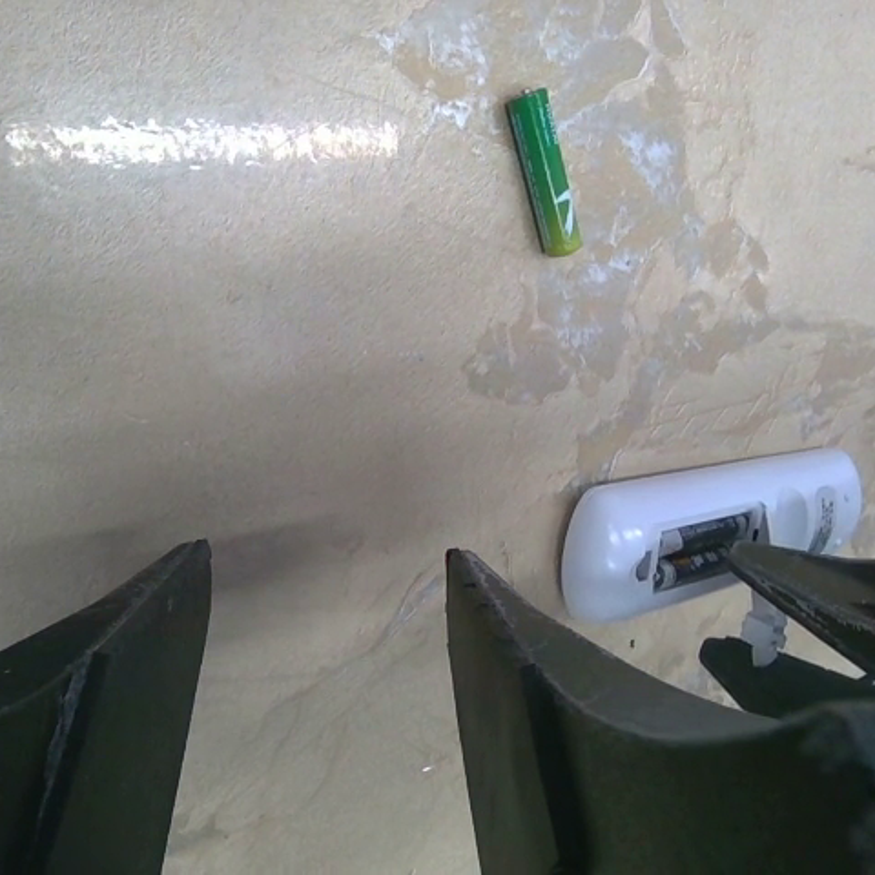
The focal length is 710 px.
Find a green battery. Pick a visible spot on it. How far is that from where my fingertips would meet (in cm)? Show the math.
Where the fingertips would meet: at (325, 560), depth ≈ 14.8 cm
Green battery: at (529, 113), depth ≈ 18.0 cm
Forward = object depth - fingertip depth = 18.0 - 14.8 = 3.2 cm
Right of the fingertips ≈ 5.0 cm
Down from the fingertips ≈ -10.8 cm
Total distance = sqrt(forward^2 + right^2 + down^2) = sqrt(3.2^2 + 5.0^2 + (-10.8)^2) = 12.3 cm
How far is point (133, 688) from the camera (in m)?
0.098
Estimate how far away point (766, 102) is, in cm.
22.7
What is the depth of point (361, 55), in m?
0.166
